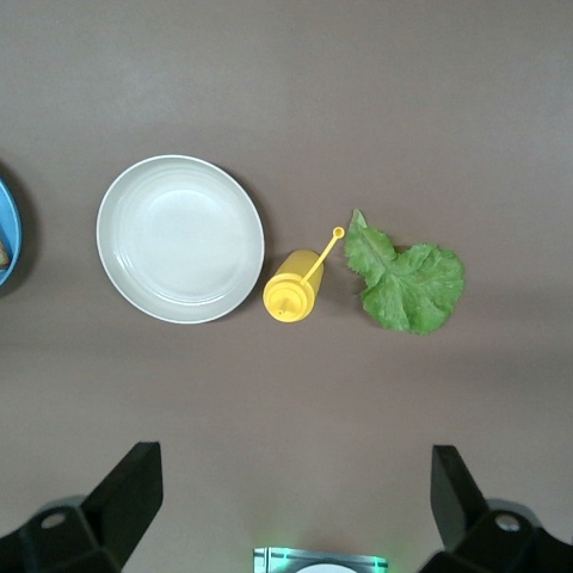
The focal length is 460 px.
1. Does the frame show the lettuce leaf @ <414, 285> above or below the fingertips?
above
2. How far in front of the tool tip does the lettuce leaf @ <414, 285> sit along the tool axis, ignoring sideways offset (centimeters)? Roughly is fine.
38 cm
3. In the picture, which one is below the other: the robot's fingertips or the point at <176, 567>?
the point at <176, 567>
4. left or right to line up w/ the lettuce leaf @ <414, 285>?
right
